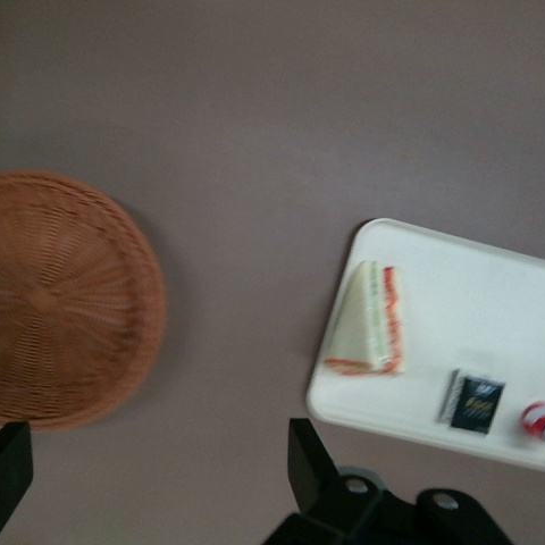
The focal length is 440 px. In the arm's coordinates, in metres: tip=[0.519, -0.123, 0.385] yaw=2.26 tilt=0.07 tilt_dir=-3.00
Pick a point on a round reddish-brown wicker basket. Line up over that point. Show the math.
Round reddish-brown wicker basket: at (34, 299)
Spot straight below the gripper: (195, 287)
Gap right in the picture ≈ -0.191 m
Gap up in the picture ≈ -0.010 m
Picture right, in the arm's axes = (cos(yaw), sin(yaw)) = (cos(2.26), sin(2.26)) = (-0.636, 0.772)
Picture up, in the arm's axes = (-sin(yaw), cos(yaw)) = (-0.772, -0.636)
Move = gap right × picture right + gap up × picture up = -0.191 × (-0.636, 0.772) + (-0.010) × (-0.772, -0.636) = (0.129, -0.141) m
Target = tip + move = (0.519, -0.123) + (0.129, -0.141) = (0.648, -0.264) m
Distance to move = √(0.129² + (-0.141)²) = 0.191 m
Lined up to begin with (within 0.02 m)? 0.191 ≥ 0.02, so no
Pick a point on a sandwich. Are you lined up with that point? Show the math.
Sandwich: at (367, 324)
Spot straight below the gripper: (195, 287)
Gap right in the picture ≈ 0.190 m
Gap up in the picture ≈ -0.036 m
Picture right, in the arm's axes = (cos(yaw), sin(yaw)) = (cos(2.26), sin(2.26)) = (-0.636, 0.772)
Picture up, in the arm's axes = (-sin(yaw), cos(yaw)) = (-0.772, -0.636)
Move = gap right × picture right + gap up × picture up = 0.190 × (-0.636, 0.772) + (-0.036) × (-0.772, -0.636) = (-0.093, 0.170) m
Target = tip + move = (0.519, -0.123) + (-0.093, 0.170) = (0.426, 0.047) m
Distance to move = √((-0.093)² + 0.170²) = 0.194 m
Lined up (within 0.02 m)? 0.194 ≥ 0.02, so no
